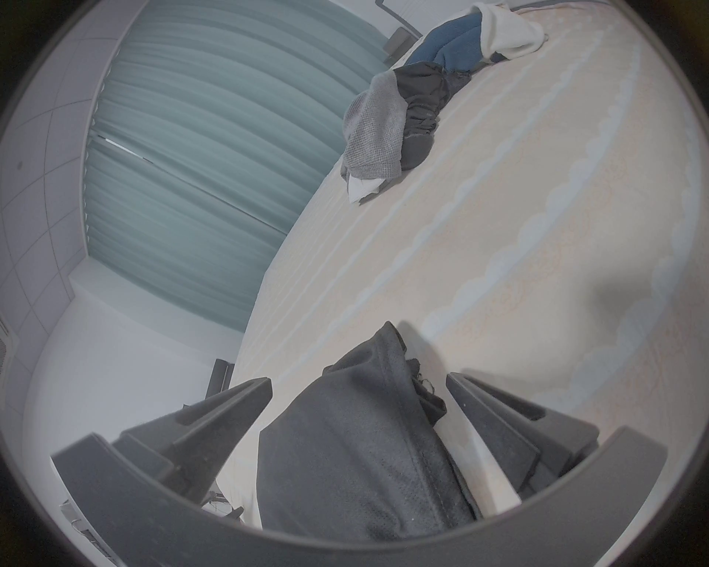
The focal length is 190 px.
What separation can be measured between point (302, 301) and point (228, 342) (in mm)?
2474

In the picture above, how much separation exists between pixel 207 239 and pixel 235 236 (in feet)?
0.951

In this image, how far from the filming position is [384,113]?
0.204 meters

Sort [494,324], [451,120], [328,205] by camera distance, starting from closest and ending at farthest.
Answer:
[494,324] → [451,120] → [328,205]

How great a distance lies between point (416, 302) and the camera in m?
0.140

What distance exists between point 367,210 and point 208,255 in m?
1.911

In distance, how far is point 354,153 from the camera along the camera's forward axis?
23.2cm

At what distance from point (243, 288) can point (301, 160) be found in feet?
4.500

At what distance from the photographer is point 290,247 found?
86.2 centimetres

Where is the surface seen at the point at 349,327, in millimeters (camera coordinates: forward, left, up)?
(195, 4, -45)

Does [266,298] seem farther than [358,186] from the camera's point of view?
Yes

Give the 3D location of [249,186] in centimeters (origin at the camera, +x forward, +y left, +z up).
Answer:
(126.1, 80.0, 74.8)

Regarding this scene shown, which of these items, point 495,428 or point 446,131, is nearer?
point 495,428

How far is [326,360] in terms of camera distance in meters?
0.203

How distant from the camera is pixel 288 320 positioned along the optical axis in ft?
1.257

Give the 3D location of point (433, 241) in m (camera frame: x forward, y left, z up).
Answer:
(0.151, -0.066, 0.035)

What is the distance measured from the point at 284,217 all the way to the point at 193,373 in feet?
6.980

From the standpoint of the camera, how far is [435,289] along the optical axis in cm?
13.0

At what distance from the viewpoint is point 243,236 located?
4.938 feet

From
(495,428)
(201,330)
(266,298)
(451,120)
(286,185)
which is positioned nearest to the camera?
(495,428)

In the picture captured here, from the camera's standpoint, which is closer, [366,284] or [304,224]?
[366,284]

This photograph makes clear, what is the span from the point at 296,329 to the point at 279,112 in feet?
4.765

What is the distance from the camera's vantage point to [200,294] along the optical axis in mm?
1828
